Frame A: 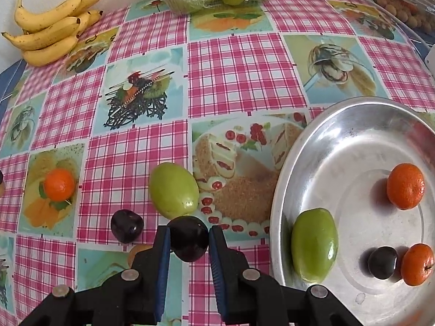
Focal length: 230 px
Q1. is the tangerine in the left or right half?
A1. left

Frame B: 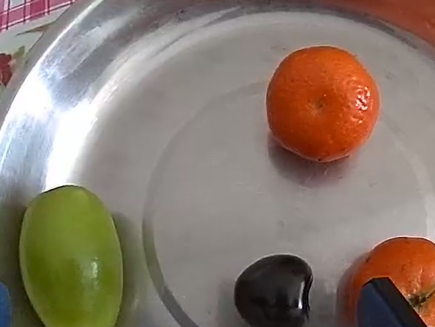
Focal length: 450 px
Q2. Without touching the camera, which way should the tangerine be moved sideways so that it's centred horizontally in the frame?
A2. left

